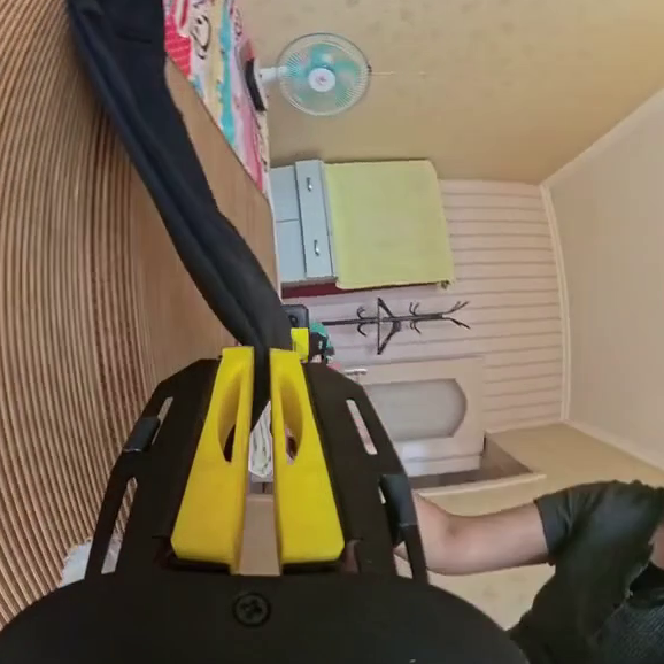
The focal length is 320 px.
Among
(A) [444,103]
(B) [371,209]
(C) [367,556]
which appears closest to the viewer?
(C) [367,556]

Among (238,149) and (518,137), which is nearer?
(238,149)

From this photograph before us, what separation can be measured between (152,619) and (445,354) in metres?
2.72

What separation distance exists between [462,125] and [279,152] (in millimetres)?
1122

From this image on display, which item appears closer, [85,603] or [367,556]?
[85,603]

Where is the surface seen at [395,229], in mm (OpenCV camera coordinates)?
(443, -687, 2138)

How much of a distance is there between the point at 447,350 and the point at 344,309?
0.91 metres

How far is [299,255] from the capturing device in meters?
2.00

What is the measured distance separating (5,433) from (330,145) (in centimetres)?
209.9

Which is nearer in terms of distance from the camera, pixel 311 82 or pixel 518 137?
pixel 311 82

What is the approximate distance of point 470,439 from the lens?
8.791 ft

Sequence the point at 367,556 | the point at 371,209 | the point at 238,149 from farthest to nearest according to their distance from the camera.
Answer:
the point at 371,209
the point at 238,149
the point at 367,556

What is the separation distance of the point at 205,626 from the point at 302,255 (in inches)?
80.16

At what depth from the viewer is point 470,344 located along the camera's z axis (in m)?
2.58

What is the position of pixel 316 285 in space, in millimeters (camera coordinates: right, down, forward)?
(-99, -314, 2182)

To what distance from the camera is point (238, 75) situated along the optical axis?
0.80m

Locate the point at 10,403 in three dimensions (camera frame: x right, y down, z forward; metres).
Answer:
(-0.239, 0.051, 0.159)

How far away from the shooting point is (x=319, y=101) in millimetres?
1060

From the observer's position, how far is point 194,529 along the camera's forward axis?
0.06m

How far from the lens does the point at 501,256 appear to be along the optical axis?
2.50m

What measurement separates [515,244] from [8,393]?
3.04 metres

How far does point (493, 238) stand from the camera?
2.48 metres

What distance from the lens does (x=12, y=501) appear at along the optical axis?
0.474 ft
